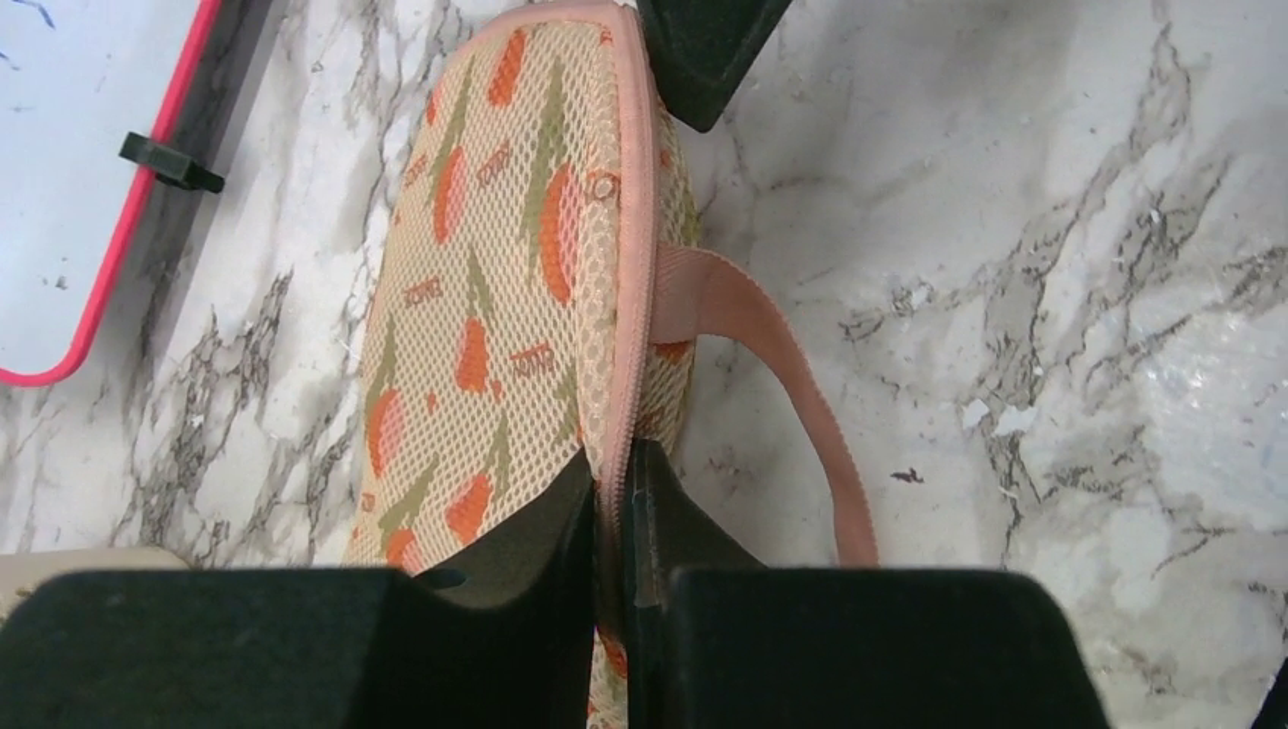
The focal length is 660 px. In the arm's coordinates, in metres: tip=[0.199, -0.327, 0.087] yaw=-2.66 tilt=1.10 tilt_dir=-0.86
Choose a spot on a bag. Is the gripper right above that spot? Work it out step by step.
Bag: at (552, 292)
Spot straight below the gripper: (718, 465)
Offset right in the picture ≈ -0.014 m
Offset up in the picture ≈ 0.039 m
Picture right, in the arm's axes = (cos(yaw), sin(yaw)) = (cos(-2.66), sin(-2.66)) = (-0.886, -0.463)
Picture up, in the arm's axes = (-sin(yaw), cos(yaw)) = (0.463, -0.886)
Move = offset right * picture right + offset up * picture up = -0.014 * (-0.886, -0.463) + 0.039 * (0.463, -0.886) = (0.030, -0.028) m
Target = tip + move = (0.199, -0.327) + (0.030, -0.028) = (0.229, -0.355) m
Length of the move = sqrt(0.030^2 + (-0.028)^2) = 0.041 m
Lined up (within 0.02 m)? 0.041 >= 0.02, so no
